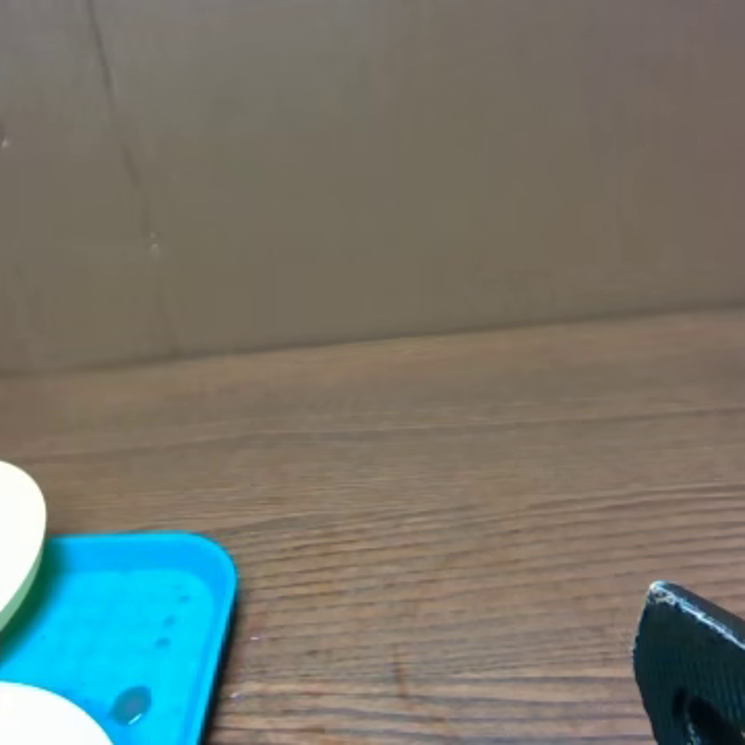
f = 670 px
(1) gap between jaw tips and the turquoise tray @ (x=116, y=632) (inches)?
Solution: approx. 11.1 inches
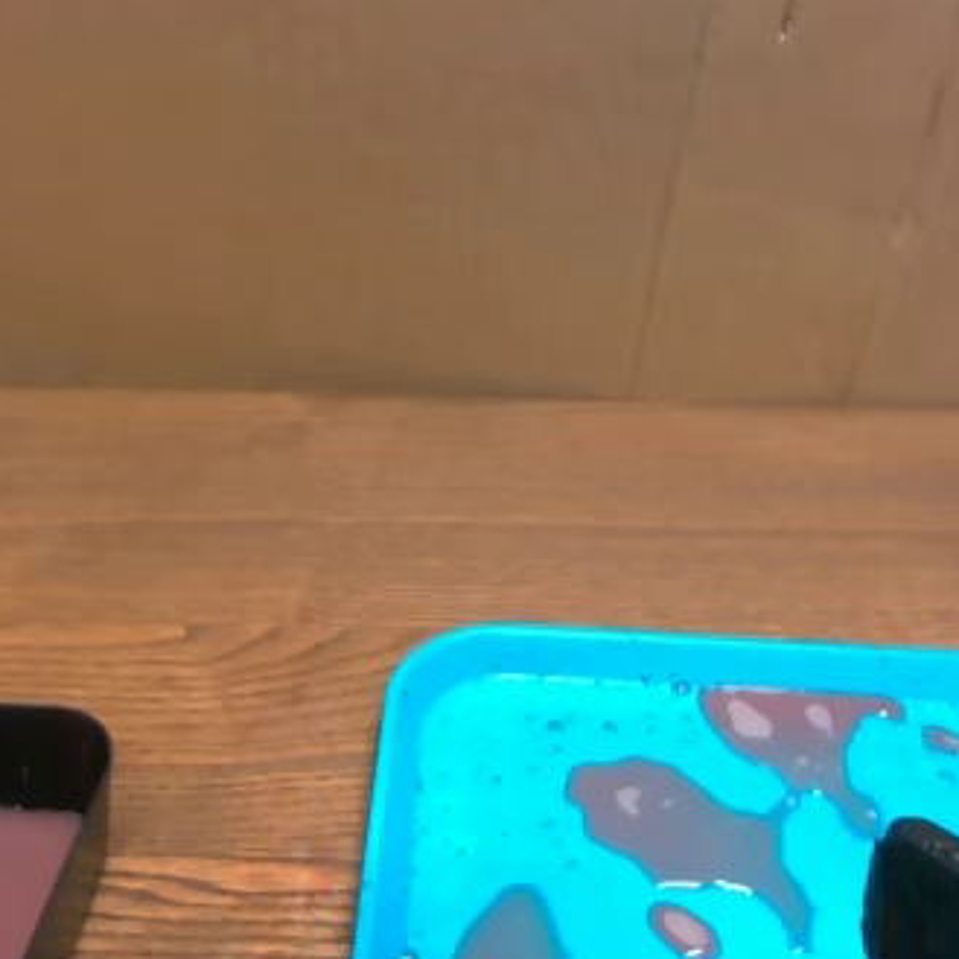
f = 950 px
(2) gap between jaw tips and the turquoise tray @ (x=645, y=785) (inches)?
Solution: approx. 9.9 inches
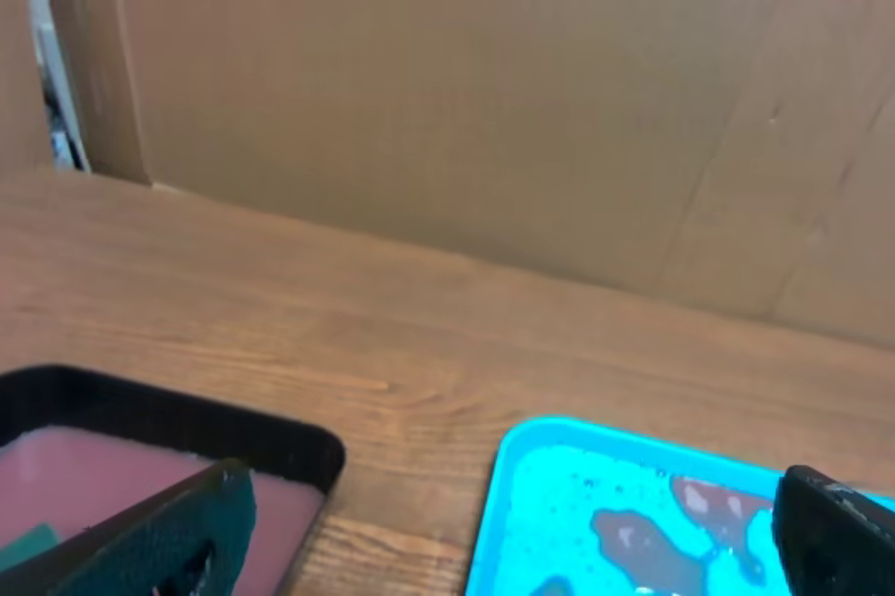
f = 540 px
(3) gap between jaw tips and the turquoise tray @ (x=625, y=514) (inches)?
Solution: approx. 10.6 inches
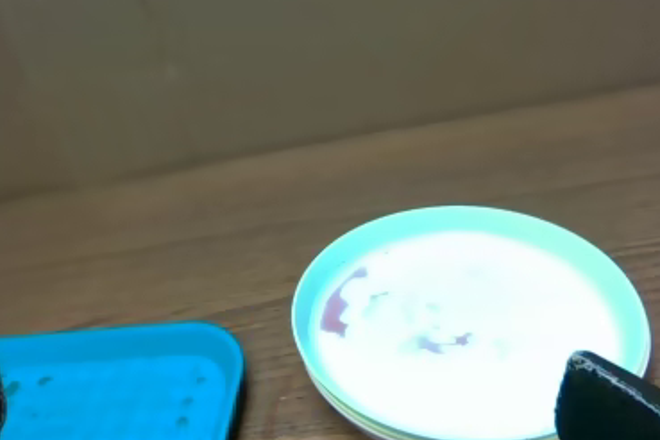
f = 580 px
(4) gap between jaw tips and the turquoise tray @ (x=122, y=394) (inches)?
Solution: approx. 11.7 inches
